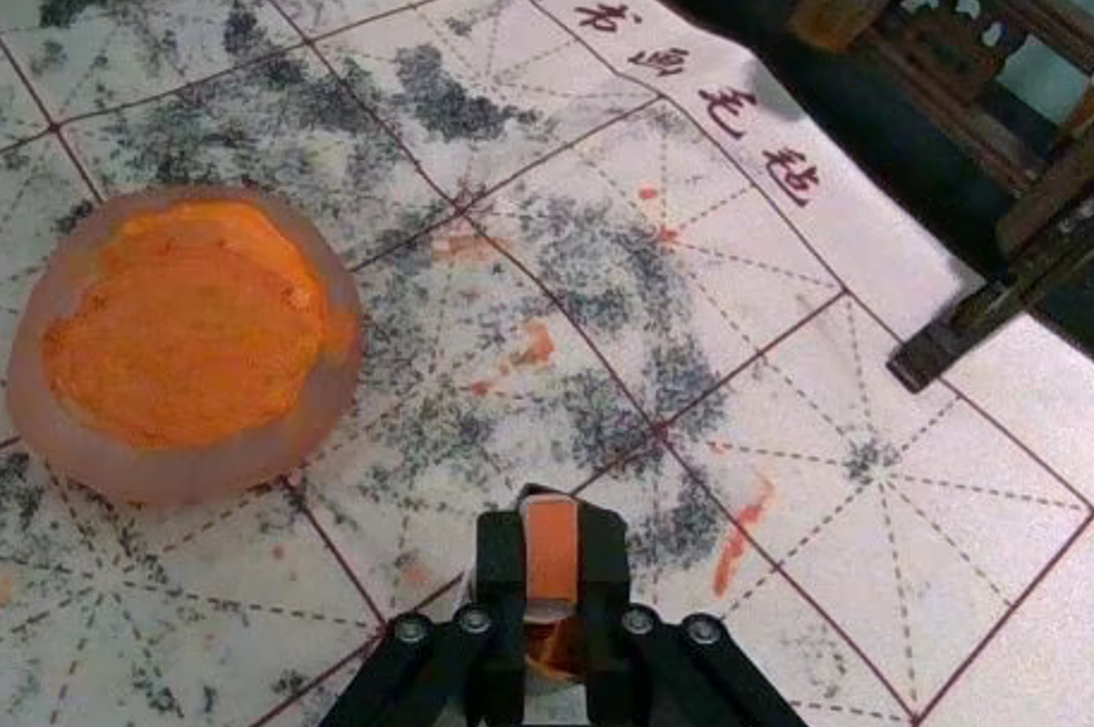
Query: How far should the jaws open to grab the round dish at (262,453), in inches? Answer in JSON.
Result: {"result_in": 3.7}
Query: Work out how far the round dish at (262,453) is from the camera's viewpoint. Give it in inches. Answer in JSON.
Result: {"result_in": 9.6}
